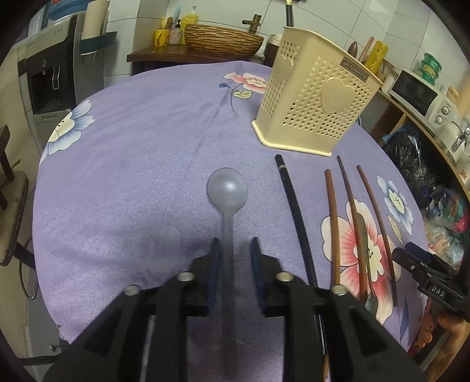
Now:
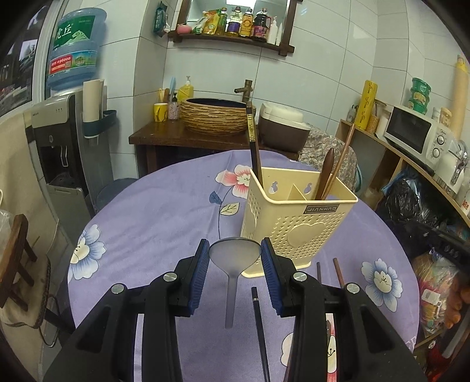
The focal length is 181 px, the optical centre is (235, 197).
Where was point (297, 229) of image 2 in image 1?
[332, 83]
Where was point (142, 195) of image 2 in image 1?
[144, 80]
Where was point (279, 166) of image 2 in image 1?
hidden
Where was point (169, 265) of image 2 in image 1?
[174, 125]
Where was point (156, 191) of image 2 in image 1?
[160, 77]
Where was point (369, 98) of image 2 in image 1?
[377, 56]
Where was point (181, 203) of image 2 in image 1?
[189, 85]
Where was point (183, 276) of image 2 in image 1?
on the gripper
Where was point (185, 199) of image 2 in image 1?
[192, 83]
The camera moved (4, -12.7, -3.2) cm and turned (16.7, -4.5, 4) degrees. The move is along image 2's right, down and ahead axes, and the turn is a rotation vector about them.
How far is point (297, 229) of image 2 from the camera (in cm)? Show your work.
In image 1: (332, 83)
Lens distortion: too large to triangulate
Depth by eye: about 20.5 cm
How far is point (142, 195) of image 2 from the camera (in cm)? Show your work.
In image 1: (144, 80)
Lens distortion: too large to triangulate
Depth by eye: about 36.8 cm
